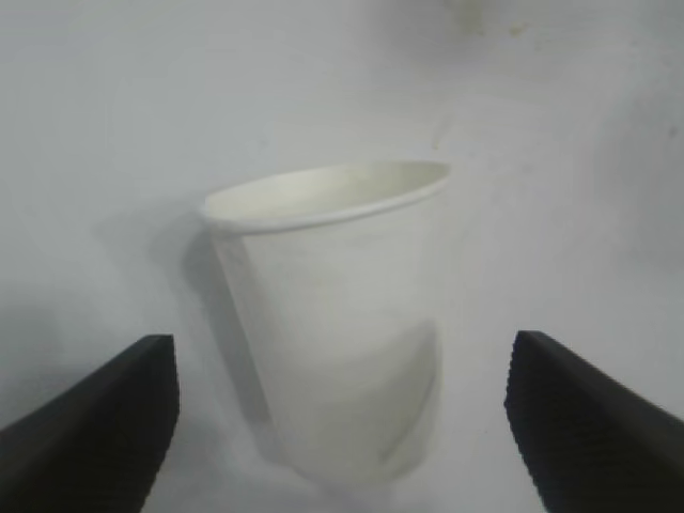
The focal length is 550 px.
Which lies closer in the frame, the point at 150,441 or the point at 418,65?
the point at 150,441

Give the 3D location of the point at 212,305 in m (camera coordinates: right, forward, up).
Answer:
(-0.053, 0.216, -0.025)

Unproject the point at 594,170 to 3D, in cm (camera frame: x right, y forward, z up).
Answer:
(8.3, 18.7, 2.4)

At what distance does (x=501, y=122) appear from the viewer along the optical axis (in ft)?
0.619

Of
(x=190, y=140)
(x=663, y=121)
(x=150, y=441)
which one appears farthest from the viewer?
(x=190, y=140)

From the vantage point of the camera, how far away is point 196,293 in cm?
21.6

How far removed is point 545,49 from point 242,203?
11.4 cm

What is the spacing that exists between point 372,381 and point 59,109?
0.159 metres

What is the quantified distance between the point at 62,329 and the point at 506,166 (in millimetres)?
186

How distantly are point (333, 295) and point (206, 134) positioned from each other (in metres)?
0.101

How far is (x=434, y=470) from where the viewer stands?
0.213 meters

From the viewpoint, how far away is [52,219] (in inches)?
8.61

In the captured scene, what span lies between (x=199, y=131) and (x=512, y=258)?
123 mm

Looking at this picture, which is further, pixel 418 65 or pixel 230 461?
pixel 230 461

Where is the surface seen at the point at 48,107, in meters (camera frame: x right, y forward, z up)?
(-0.114, 0.211, 0.051)

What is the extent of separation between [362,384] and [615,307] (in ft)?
0.342

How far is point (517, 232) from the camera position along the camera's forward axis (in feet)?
0.636

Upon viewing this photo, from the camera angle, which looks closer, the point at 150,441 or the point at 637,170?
the point at 150,441

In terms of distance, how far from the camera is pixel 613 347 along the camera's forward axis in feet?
0.644

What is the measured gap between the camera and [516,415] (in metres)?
0.120

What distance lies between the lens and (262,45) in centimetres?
19.5

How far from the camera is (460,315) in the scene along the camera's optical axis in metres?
0.201

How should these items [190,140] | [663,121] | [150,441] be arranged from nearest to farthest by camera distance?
1. [150,441]
2. [663,121]
3. [190,140]
